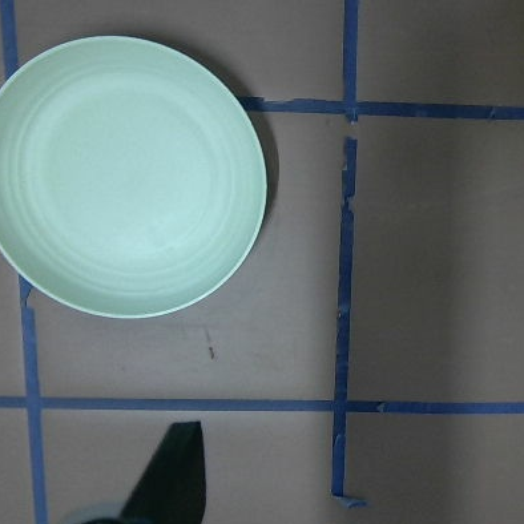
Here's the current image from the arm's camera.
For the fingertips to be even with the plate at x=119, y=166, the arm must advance 11.7 inches.
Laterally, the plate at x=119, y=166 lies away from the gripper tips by 6.9 inches to the left.
